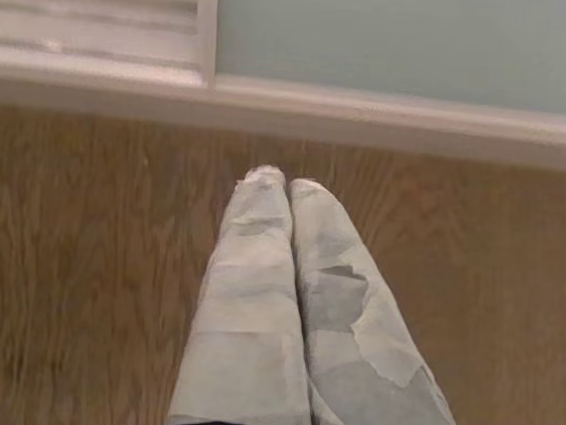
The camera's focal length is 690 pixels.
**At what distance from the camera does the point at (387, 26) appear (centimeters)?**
The point at (387, 26) sits 57.3 cm from the camera.

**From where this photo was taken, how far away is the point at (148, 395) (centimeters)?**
The range from the camera to the point at (148, 395) is 64.8 cm.

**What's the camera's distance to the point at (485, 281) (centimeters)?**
The point at (485, 281) sits 73.3 cm from the camera.

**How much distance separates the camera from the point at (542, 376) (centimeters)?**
The distance from the camera to the point at (542, 376) is 71.3 cm.

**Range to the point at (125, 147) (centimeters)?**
The point at (125, 147) has a depth from the camera of 72.4 cm.

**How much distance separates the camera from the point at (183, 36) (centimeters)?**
The point at (183, 36) has a depth from the camera of 69.4 cm.

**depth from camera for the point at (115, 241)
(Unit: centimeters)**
The point at (115, 241) lies at roughly 69.1 cm from the camera.

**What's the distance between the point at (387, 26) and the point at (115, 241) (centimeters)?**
The real-world distance between the point at (387, 26) and the point at (115, 241) is approximately 33.4 cm.

